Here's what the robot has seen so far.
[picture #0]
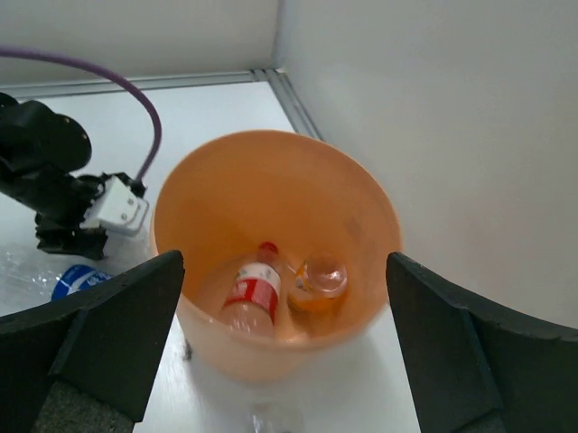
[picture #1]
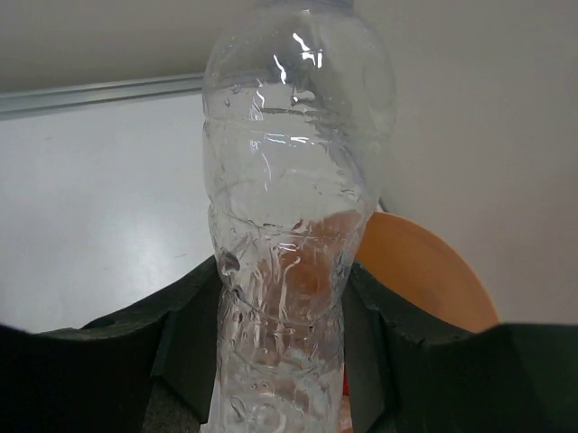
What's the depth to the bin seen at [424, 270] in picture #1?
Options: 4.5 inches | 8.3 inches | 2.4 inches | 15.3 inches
15.3 inches
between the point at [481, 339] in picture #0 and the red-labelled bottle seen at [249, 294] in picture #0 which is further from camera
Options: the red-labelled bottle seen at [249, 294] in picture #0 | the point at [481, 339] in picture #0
the red-labelled bottle seen at [249, 294] in picture #0
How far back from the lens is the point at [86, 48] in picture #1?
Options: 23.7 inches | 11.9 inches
23.7 inches
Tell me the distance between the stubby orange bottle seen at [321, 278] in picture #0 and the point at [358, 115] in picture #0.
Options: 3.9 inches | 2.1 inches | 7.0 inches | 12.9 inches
12.9 inches
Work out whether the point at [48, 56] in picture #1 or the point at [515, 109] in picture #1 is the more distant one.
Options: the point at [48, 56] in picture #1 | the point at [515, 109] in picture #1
the point at [48, 56] in picture #1
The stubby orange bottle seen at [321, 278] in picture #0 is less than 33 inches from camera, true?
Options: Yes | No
Yes
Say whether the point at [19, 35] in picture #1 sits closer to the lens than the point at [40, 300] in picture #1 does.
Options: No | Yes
No
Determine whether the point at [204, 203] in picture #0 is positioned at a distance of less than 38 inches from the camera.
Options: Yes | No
Yes
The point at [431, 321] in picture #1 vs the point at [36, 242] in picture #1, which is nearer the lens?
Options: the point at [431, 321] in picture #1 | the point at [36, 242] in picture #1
the point at [431, 321] in picture #1
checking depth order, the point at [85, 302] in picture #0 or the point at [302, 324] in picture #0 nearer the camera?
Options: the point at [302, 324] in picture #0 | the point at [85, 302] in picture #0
the point at [85, 302] in picture #0
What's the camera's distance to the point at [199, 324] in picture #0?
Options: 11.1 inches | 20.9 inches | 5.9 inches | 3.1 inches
11.1 inches
